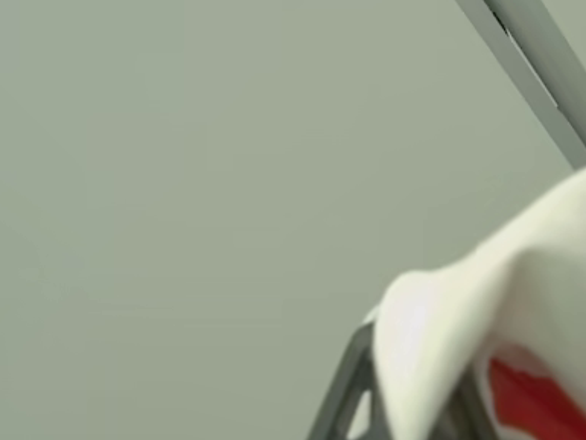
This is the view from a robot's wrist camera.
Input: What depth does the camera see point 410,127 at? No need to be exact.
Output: 59 centimeters
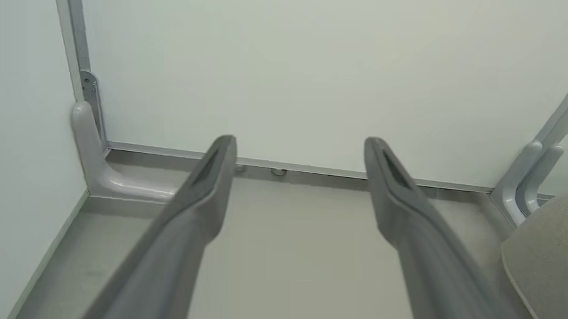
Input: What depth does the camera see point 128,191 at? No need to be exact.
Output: 57 centimeters
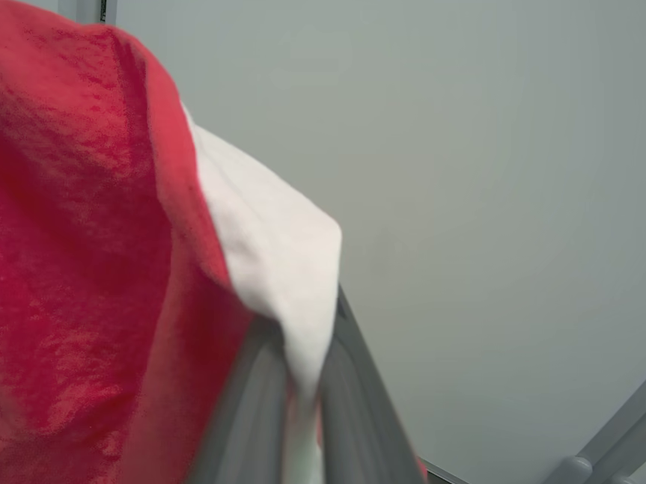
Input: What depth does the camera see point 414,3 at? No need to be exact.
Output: 45 centimeters
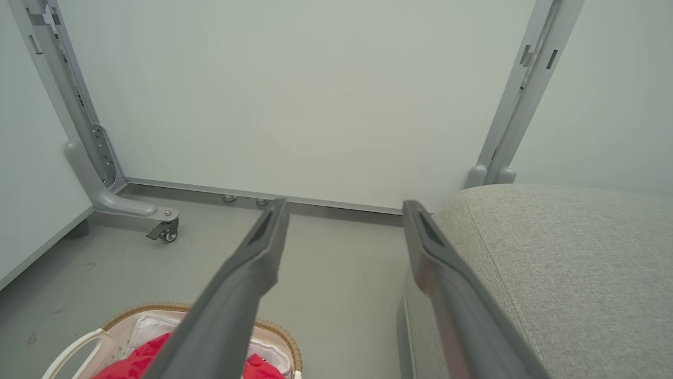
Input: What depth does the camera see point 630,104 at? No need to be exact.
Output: 56 centimeters
